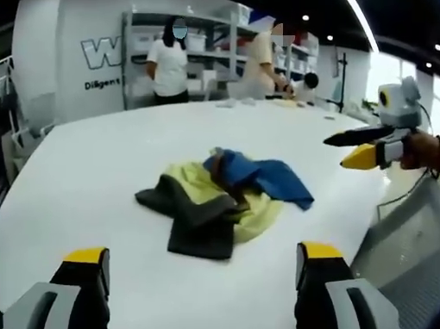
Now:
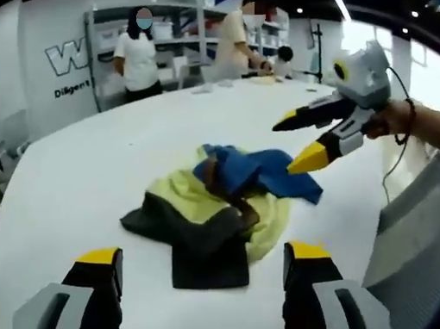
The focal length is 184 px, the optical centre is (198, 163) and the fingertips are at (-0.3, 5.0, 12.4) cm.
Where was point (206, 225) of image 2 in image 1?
[204, 204]
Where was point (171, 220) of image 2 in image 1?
[177, 197]
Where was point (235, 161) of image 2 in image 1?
[239, 162]
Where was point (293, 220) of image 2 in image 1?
[282, 218]
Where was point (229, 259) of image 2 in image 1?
[218, 236]
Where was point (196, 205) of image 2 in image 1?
[200, 191]
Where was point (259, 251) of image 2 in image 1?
[245, 234]
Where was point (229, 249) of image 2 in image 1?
[221, 229]
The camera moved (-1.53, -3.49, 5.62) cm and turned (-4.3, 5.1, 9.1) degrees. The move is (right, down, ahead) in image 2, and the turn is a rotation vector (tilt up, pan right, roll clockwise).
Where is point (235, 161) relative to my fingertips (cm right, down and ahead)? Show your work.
Same point in image 1: (239, 162)
Lens distortion: small
Corrected for the turn = (239, 162) rotated by (4.3, -5.1, -9.1) degrees = (221, 143)
Parallax in y = 143 − 161 = -18 px
Pixels from centre = 143 − 163 = -20 px
Depth = (focal length × move down − pixels from centre × move ahead) / parallax = (184 × (-3.49) − (-20) × 5.62) / (-18) = (-642.16 − (-112.4)) / (-18) = -529.76 / (-18) = 29.4 cm
Right of the camera = (x − centre x) × depth / focal length = (235 − 198) × 29.4 / 184 = 5.9 cm
Down from the camera = (y − centre y) × depth / focal length = (161 − 163) × 29.4 / 184 = -0.3 cm
Offset = (right, down, depth) − fingertips = (5.9, -0.3, 29.4) − (-0.3, 5.0, 12.4) = (6.2, -5.3, 17.0) cm
Between the fingers? no
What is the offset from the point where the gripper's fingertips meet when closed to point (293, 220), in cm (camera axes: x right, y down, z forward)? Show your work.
Same point in image 1: (282, 218)
Lens distortion: too large to triangulate
Estimated depth ≈ 23.8 cm
Right of the camera ≈ 14.3 cm
Down from the camera ≈ 8.4 cm
Offset = (right, down, depth) − fingertips = (14.3, 8.4, 23.8) − (-0.3, 5.0, 12.4) = (14.6, 3.4, 11.4) cm
Between the fingers? no
